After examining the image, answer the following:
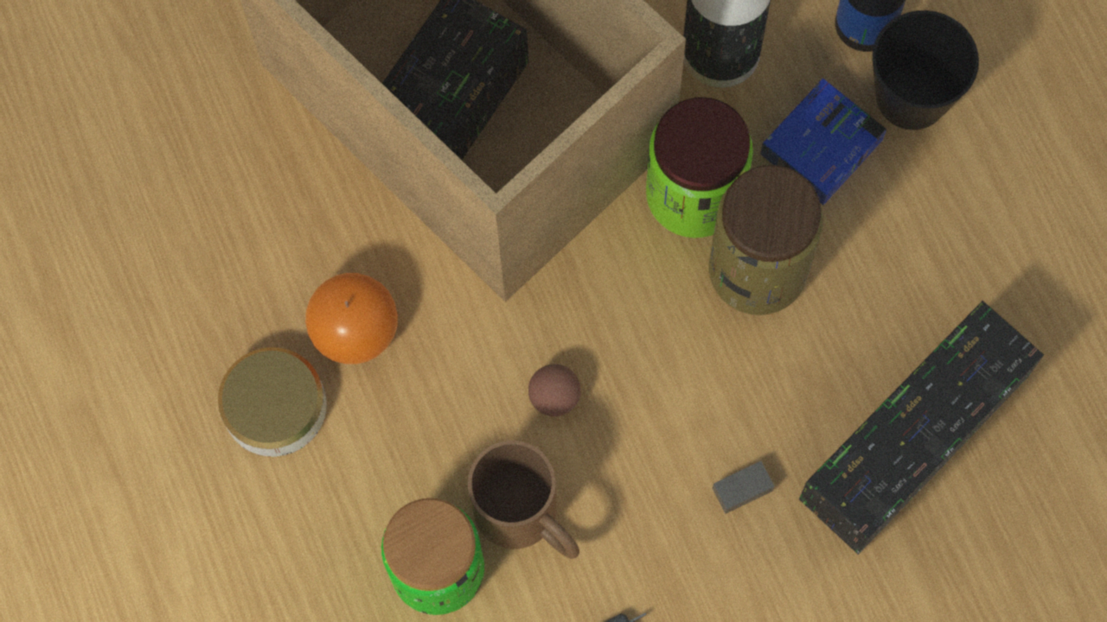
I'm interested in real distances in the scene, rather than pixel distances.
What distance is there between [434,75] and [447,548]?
15.94 inches

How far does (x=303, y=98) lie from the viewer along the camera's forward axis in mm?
1926

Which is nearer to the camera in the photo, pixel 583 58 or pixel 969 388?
pixel 969 388

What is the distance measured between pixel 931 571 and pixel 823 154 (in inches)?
14.04

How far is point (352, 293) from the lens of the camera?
6.001 ft

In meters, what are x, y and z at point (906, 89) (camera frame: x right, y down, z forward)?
(0.301, -0.189, 1.943)

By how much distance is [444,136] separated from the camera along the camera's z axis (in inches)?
73.32

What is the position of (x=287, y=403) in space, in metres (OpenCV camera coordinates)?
(-0.214, 0.075, 1.836)

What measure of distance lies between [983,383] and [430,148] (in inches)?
18.82

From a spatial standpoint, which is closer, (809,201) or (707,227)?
(809,201)

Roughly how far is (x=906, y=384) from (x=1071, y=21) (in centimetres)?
38.7

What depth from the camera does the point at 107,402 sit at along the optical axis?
1875 millimetres

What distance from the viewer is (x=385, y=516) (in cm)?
184.4

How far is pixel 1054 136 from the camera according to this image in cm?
193.3

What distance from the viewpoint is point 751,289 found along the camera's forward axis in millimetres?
1823

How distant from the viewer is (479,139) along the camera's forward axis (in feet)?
6.35
